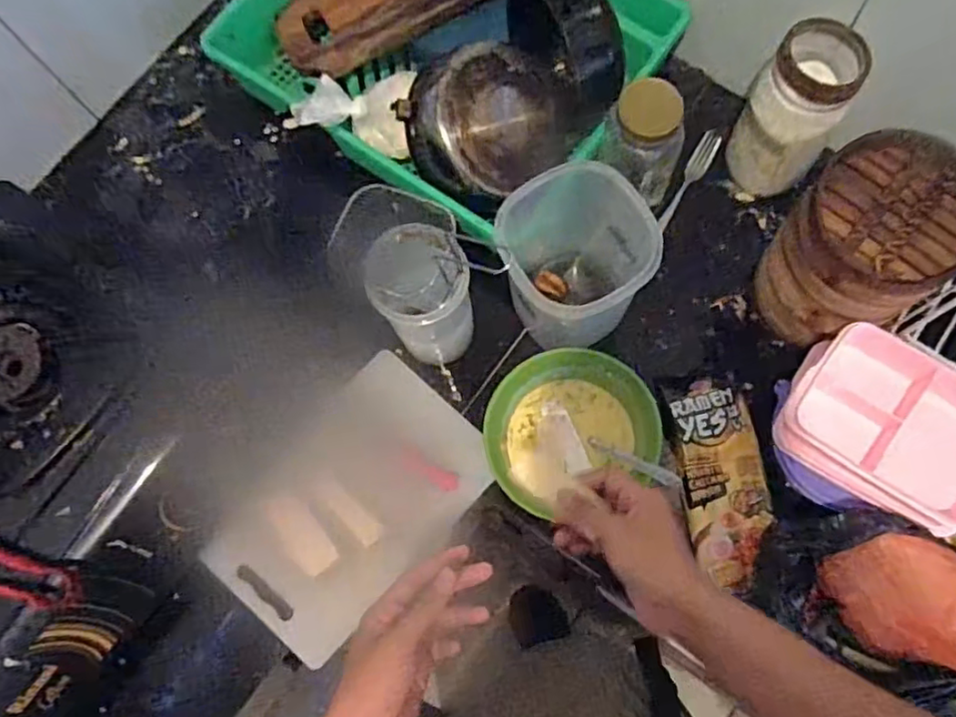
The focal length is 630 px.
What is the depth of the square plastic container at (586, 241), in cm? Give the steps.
Endpoints: (577, 161), (577, 347)
True size ≈ 19.3 cm
Size in the image = 347 − 161 = 186 px
Depth = focal length × true size / size in the image = 630 × 19.3 / 186 = 65.4 cm
